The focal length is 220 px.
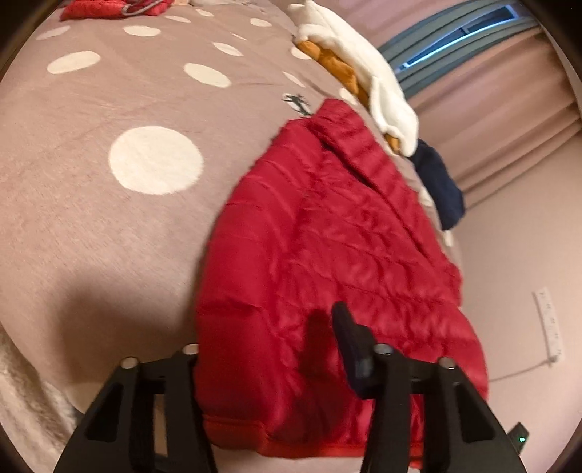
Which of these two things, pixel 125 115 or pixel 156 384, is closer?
pixel 156 384

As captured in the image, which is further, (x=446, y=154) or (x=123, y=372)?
(x=446, y=154)

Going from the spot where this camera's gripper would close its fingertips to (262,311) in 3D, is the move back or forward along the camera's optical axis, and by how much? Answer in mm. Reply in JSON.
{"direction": "back", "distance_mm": 36}

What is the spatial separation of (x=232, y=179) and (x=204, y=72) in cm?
18.8

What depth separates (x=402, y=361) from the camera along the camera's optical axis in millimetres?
67

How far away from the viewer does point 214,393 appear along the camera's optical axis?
5.9 cm

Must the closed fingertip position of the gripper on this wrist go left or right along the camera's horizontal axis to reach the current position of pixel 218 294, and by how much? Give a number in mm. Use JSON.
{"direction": "left", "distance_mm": 30}

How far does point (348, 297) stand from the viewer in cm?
14.6

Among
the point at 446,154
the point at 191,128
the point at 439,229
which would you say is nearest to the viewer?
the point at 191,128

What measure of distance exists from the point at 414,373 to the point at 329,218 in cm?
13.1

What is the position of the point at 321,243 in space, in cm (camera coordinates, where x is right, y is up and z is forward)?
(2.3, 0.4, 15.7)

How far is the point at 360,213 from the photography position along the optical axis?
207mm

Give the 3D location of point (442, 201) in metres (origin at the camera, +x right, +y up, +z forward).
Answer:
(0.510, 0.161, 0.614)

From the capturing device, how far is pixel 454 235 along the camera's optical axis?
72.2cm

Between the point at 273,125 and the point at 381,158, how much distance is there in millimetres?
186

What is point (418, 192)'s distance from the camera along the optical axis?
59.7 cm

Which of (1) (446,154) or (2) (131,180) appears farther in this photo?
(1) (446,154)

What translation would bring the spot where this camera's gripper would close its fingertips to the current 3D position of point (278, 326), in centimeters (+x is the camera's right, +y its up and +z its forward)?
(-0.6, -0.6, -1.6)

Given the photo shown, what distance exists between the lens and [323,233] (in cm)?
16.3

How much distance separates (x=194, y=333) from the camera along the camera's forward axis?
100 mm

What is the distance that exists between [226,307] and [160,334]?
0.126ft

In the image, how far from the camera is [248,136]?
7.75 inches

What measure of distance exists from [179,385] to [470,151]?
169.8cm

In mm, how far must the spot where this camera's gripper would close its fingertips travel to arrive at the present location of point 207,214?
77

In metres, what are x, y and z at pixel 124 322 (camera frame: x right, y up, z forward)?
(-0.075, -0.033, 0.078)

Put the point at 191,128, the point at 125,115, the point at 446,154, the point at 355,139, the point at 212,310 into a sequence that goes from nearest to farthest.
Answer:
the point at 212,310 → the point at 125,115 → the point at 191,128 → the point at 355,139 → the point at 446,154

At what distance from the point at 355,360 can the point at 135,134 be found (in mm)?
185
